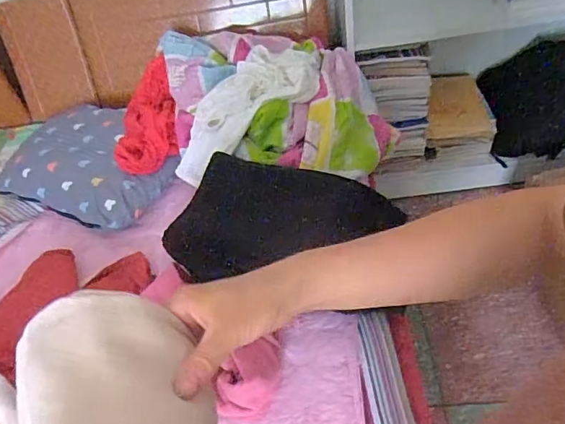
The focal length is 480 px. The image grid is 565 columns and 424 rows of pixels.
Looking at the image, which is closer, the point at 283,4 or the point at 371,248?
the point at 371,248

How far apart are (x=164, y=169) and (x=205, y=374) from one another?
969 mm

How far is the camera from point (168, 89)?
1.321 m

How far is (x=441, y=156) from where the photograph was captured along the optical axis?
62.93 inches

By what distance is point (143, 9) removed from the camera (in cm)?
144.5

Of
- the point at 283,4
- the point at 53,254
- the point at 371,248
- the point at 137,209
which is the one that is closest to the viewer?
the point at 371,248

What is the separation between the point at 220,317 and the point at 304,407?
57.2 cm

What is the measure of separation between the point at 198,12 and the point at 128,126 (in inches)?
17.49

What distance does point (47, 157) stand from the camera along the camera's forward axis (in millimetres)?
1283

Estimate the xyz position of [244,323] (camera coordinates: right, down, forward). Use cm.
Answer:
(-2.7, 7.9, 33.5)

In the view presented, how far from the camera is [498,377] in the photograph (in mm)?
1271

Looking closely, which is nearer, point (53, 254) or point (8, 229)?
point (53, 254)

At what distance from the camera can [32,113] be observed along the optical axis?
163.2cm

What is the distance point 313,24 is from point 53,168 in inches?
37.26

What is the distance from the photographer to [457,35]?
129.0 cm

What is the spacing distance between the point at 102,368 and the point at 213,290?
9.5 centimetres

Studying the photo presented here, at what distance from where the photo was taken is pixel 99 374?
0.946ft

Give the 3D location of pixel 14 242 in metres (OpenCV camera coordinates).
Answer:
(-0.700, 0.079, 1.221)

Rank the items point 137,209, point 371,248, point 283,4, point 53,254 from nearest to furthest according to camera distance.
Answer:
1. point 371,248
2. point 53,254
3. point 137,209
4. point 283,4

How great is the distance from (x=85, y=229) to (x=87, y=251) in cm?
5.4

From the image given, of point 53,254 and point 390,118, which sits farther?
point 390,118

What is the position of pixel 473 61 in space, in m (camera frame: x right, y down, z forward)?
(0.590, -0.466, 1.504)

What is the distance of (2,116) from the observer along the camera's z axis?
1.641 m
